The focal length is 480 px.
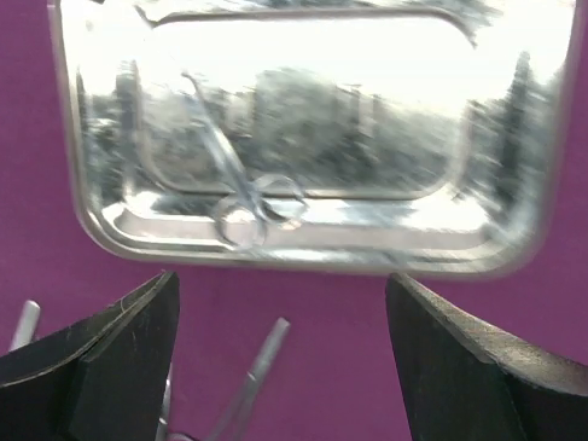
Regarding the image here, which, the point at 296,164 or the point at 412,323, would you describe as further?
the point at 296,164

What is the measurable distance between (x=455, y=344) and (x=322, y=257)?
17.1 centimetres

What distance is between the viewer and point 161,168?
0.258 meters

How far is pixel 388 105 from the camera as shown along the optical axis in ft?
0.770

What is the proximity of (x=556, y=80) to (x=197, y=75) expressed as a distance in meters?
0.173

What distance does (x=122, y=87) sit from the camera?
9.81 inches

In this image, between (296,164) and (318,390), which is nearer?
(296,164)

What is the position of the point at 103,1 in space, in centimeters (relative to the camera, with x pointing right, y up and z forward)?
(-9.7, 11.1, 23.9)

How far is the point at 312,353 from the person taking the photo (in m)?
0.278

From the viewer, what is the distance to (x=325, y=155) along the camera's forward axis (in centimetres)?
24.5

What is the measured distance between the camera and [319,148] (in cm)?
24.5

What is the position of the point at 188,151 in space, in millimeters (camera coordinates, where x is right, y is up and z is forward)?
(-56, 37, 254)

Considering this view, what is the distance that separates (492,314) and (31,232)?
27.0 cm

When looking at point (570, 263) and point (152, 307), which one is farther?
point (570, 263)

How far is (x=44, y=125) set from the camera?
26.2cm

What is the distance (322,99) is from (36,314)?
0.736 feet

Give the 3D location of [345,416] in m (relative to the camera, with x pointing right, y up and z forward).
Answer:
(0.031, -0.119, 0.287)

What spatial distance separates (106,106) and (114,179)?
0.129 ft

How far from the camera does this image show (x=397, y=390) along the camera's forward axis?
0.277 metres

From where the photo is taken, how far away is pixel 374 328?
26.8 centimetres

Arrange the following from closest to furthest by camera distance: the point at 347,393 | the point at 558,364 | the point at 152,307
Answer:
the point at 558,364 → the point at 152,307 → the point at 347,393

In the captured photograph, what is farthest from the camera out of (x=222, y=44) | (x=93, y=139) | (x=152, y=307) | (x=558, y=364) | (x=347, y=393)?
(x=347, y=393)

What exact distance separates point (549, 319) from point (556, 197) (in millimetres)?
67
